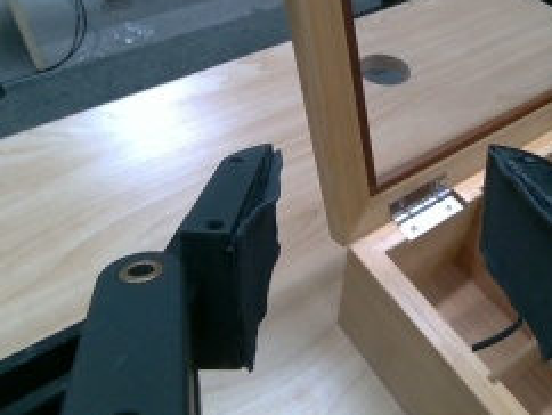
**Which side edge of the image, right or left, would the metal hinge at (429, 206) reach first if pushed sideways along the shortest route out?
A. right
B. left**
A

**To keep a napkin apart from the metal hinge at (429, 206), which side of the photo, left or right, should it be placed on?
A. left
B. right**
A

